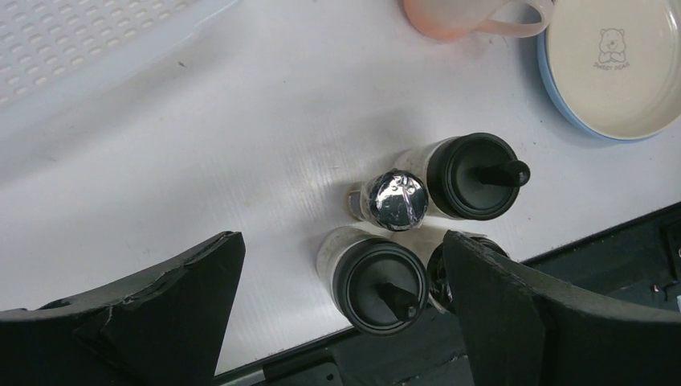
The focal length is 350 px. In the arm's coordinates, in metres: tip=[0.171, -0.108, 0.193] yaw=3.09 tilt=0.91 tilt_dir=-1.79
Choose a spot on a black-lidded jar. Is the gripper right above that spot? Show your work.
Black-lidded jar: at (474, 174)
Where the gripper would land: (302, 218)
Gap right in the picture ≈ 0.103 m
Gap up in the picture ≈ 0.034 m
Picture right, in the arm's axes = (cos(yaw), sin(yaw)) = (cos(3.09), sin(3.09)) = (-0.999, 0.052)
Picture up, in the arm's axes = (-sin(yaw), cos(yaw)) = (-0.052, -0.999)
Move = gap right * picture right + gap up * picture up = 0.103 * (-0.999, 0.052) + 0.034 * (-0.052, -0.999) = (-0.105, -0.029) m
Target = tip + move = (0.171, -0.108) + (-0.105, -0.029) = (0.066, -0.137) m
Length of the move = sqrt((-0.105)^2 + (-0.029)^2) = 0.109 m
Lined up (within 0.02 m)? 0.109 >= 0.02, so no
